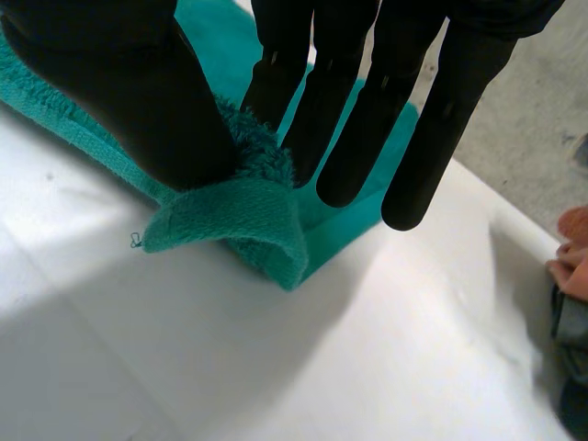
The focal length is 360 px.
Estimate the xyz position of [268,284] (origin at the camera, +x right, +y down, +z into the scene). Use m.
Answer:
(-0.010, 0.029, 0.159)

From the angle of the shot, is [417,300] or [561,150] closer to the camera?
[417,300]

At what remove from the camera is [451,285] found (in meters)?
0.223

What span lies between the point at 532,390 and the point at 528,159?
41.0 centimetres

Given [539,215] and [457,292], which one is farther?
[539,215]

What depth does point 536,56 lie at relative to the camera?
459mm

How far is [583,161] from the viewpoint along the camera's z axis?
469 millimetres

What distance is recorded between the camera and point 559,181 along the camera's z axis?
0.489 meters

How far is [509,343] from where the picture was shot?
0.210 meters

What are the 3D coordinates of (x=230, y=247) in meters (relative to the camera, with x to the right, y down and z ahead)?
(-0.027, 0.013, 0.163)

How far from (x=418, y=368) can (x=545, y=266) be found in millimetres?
258

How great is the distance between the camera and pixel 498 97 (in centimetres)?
49.5

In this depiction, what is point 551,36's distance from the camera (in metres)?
0.445

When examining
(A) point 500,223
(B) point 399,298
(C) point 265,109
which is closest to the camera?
(C) point 265,109

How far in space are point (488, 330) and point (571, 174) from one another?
1.302 feet

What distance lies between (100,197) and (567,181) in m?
0.565

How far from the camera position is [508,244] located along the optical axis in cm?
33.6

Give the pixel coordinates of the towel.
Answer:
(240, 221)
